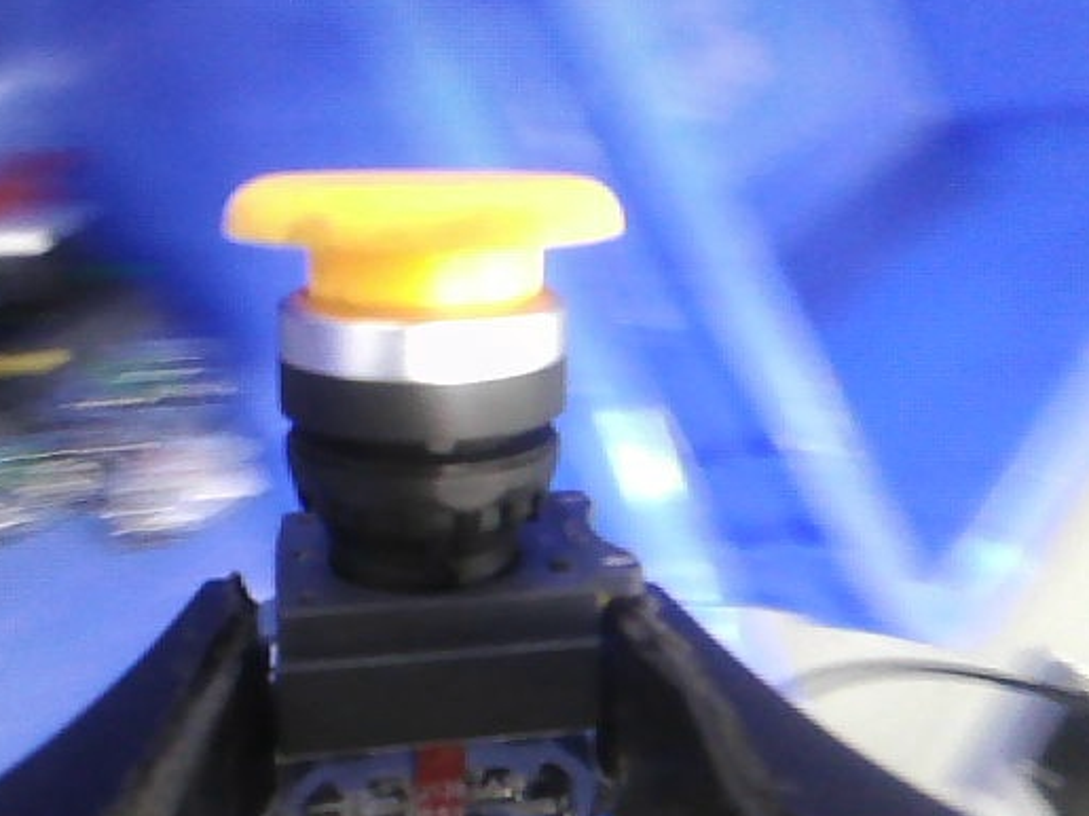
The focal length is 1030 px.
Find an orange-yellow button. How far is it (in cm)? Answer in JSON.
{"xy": [421, 244], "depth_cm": 9.4}
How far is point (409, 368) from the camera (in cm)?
9.5
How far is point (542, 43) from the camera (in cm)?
23.2
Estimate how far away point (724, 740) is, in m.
0.083
